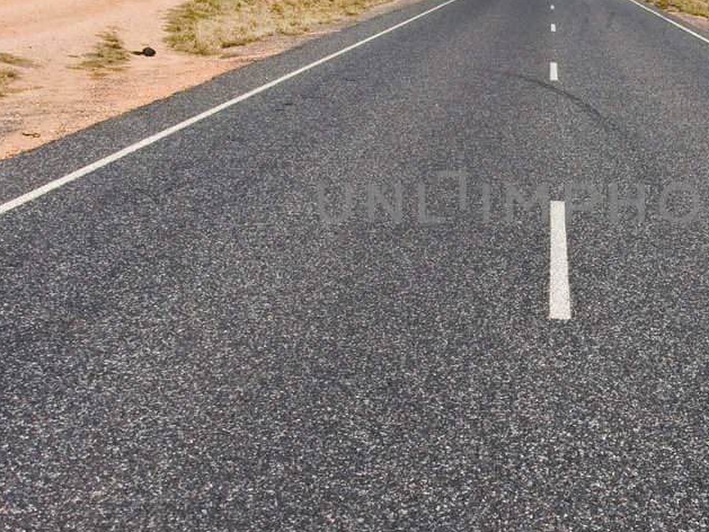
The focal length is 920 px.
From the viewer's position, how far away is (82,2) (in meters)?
25.5

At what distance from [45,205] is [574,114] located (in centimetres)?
591

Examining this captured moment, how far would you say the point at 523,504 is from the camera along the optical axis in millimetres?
3255

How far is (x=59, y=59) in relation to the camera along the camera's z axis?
54.5 feet

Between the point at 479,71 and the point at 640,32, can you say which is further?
the point at 640,32

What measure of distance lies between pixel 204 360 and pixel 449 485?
1.59 meters

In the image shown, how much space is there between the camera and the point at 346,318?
196 inches

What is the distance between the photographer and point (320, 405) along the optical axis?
4.06 metres

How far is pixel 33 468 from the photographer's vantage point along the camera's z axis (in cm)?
379

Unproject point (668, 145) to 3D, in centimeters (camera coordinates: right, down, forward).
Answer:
(316, -121, 883)

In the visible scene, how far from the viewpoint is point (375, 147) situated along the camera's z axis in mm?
9021

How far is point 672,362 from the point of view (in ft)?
13.8

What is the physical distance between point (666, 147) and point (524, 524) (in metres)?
6.52

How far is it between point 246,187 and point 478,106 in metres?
4.46

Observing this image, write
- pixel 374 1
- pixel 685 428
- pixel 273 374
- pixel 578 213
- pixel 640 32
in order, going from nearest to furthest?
pixel 685 428 < pixel 273 374 < pixel 578 213 < pixel 640 32 < pixel 374 1

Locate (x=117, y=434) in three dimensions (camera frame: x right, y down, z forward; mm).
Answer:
(-880, 646, 3971)

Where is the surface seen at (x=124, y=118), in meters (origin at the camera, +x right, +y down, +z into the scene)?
(-2.43, -1.65, 10.90)

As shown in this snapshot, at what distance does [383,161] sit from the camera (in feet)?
27.6

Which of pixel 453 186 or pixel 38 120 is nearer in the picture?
pixel 453 186

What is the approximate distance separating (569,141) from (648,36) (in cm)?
1303

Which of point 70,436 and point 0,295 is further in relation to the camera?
point 0,295

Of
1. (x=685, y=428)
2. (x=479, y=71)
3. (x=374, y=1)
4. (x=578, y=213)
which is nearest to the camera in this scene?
(x=685, y=428)

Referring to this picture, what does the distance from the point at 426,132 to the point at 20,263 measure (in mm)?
4765
